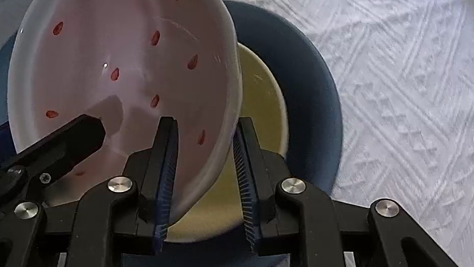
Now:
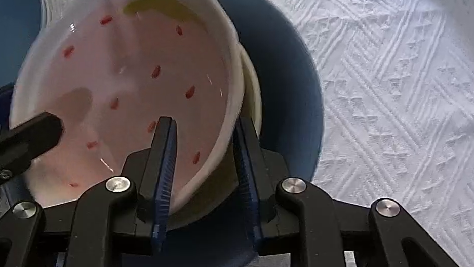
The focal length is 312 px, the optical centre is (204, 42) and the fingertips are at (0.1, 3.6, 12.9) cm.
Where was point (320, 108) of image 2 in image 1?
[337, 118]
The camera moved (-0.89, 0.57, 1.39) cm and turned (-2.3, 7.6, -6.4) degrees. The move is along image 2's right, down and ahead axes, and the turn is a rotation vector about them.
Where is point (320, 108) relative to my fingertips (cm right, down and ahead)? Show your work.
In image 1: (337, 118)
Lens distortion: too large to triangulate
Depth by eye ≈ 11.7 cm
Right of the camera ≈ 4.6 cm
Down from the camera ≈ 2.6 cm
From the fingertips = (right, down, depth) − fingertips = (4.6, 2.6, 11.7) − (0.1, 3.6, 12.9) = (4.5, -1.0, -1.2) cm
Between the fingers? maybe
